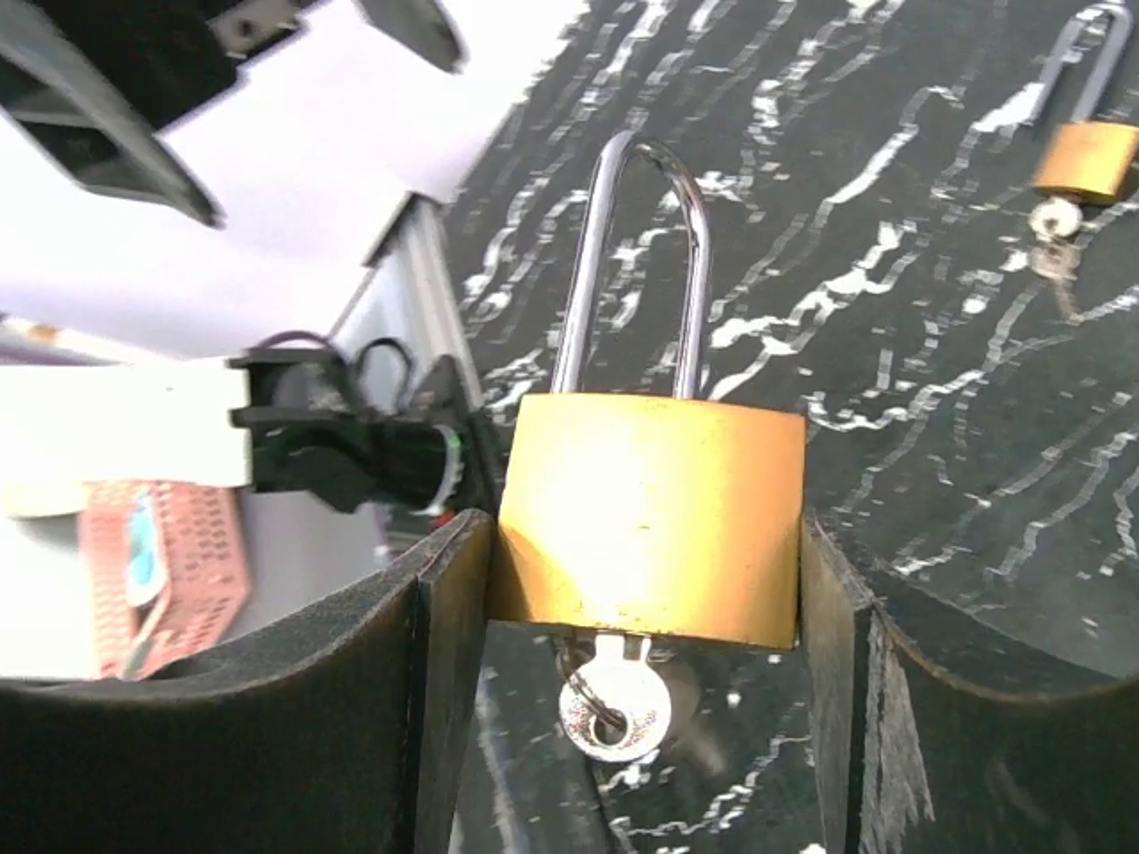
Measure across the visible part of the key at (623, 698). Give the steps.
True span ≈ 1.9 cm
Edges: (561, 698), (670, 698)
Span in the image = 670 − 561 = 109 px
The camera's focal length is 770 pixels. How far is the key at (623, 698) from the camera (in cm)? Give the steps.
Depth = focal length × true span / span in the image = 770 × 1.9 / 109 = 13.4 cm
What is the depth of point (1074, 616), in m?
0.26
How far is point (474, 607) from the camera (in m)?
0.12
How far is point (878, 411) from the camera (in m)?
0.33
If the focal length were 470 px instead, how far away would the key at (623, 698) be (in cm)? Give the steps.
Depth = focal length × true span / span in the image = 470 × 1.9 / 109 = 8.2 cm
